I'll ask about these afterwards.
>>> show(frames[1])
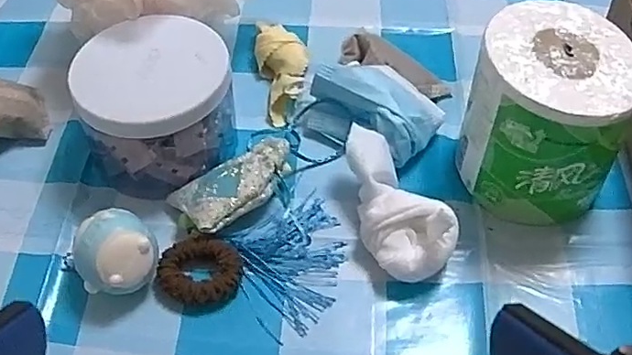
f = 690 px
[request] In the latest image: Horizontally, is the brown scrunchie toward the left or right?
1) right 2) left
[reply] 2) left
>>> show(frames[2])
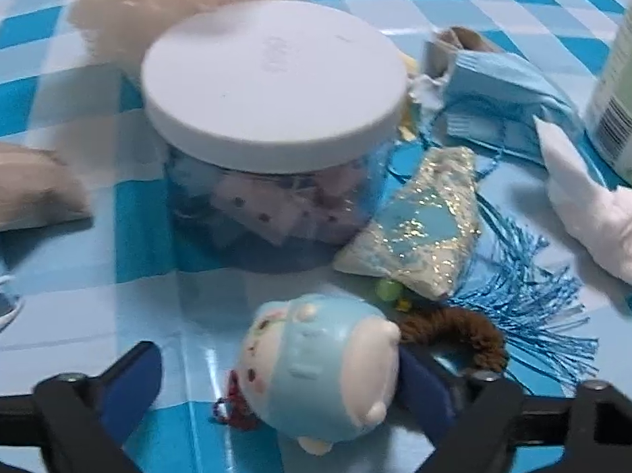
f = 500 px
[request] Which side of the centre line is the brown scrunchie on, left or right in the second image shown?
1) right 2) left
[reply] 1) right
